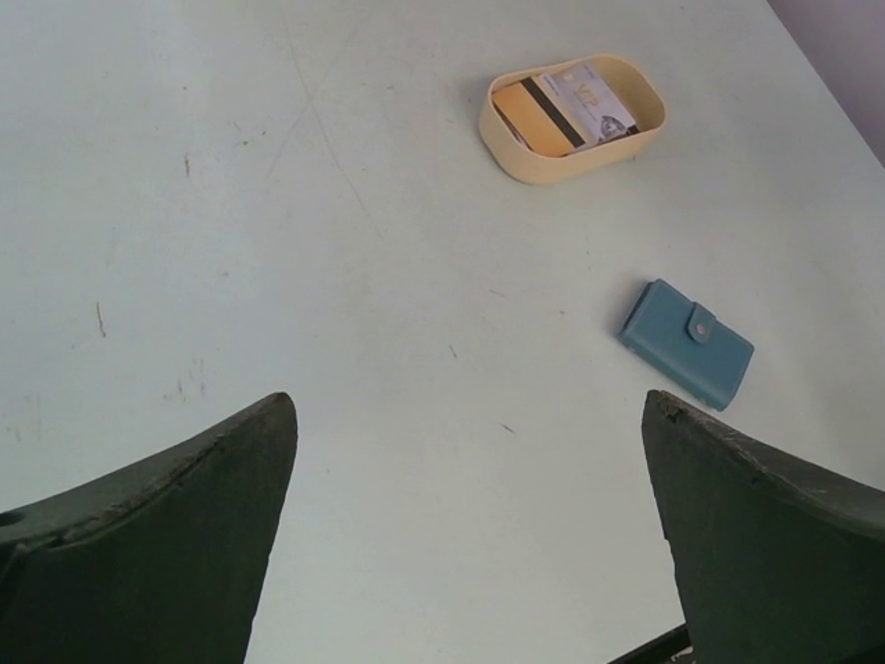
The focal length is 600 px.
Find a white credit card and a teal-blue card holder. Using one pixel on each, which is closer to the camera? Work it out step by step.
White credit card: at (587, 97), depth ≈ 56.2 cm
Teal-blue card holder: at (672, 332), depth ≈ 49.4 cm
Comparison: 49.4 < 56.2
Closer to the camera: teal-blue card holder
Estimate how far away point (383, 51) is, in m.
0.56
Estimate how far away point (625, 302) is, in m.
0.52
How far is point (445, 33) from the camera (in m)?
0.60
